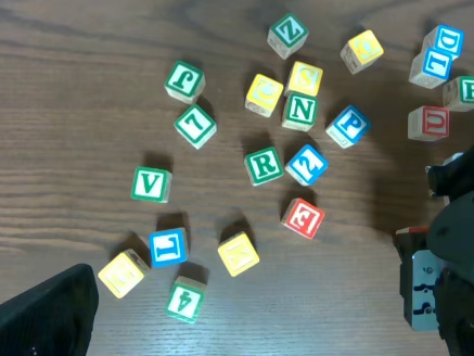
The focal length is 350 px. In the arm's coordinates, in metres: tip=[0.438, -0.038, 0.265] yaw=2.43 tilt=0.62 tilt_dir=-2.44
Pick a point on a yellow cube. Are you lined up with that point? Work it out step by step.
Yellow cube: pixel (237, 251)
Spot straight below the gripper: (231, 236)
Offset right in the picture ≈ 0.005 m
Offset up in the picture ≈ -0.012 m
Picture right, in the arm's axes = (cos(yaw), sin(yaw)) = (cos(2.43), sin(2.43)) = (-0.757, 0.653)
Picture up, in the arm's axes = (-sin(yaw), cos(yaw)) = (-0.653, -0.757)
Move = offset right × picture right + offset up × picture up = 0.005 × (-0.757, 0.653) + (-0.012) × (-0.653, -0.757) = (0.004, 0.012) m
New position = tip + move = (0.438, -0.038) + (0.004, 0.012) = (0.442, -0.026) m
Distance to move = √(0.004² + 0.012²) = 0.013 m
Lined up (within 0.02 m)? 0.013 < 0.02, so yes
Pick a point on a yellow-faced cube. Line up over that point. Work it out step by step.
Yellow-faced cube: pixel (124, 272)
Spot straight below the gripper: (231, 236)
Offset right in the picture ≈ -0.096 m
Offset up in the picture ≈ -0.033 m
Picture right, in the arm's axes = (cos(yaw), sin(yaw)) = (cos(2.43), sin(2.43)) = (-0.757, 0.653)
Picture up, in the arm's axes = (-sin(yaw), cos(yaw)) = (-0.653, -0.757)
Move = offset right × picture right + offset up × picture up = -0.096 × (-0.757, 0.653) + (-0.033) × (-0.653, -0.757) = (0.094, -0.038) m
New position = tip + move = (0.438, -0.038) + (0.094, -0.038) = (0.532, -0.076) m
Distance to move = √(0.094² + (-0.038)²) = 0.101 m
Already lined up (within 0.02 m)? 0.101 ≥ 0.02, so no
